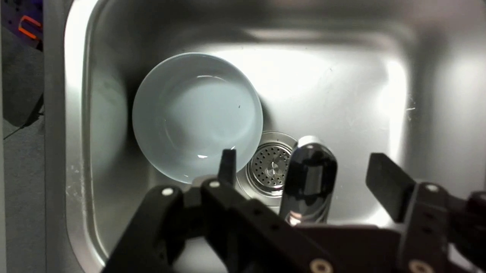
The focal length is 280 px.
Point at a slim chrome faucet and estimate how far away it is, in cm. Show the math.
Location: (313, 163)
Endpoints: (286, 177), (333, 186)
Size in pixels = sqrt((333 - 286)**2 + (186 - 177)**2) = 48 px
Physical size ~ 2.6 cm
Depth = focal length * physical size / size in pixels = 280 * 2.6 / 48 = 15.2 cm
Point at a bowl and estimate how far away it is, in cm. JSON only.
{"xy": [198, 113], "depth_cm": 44.8}
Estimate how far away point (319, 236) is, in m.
0.09
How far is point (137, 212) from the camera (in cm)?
9.8
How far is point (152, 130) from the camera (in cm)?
42.1
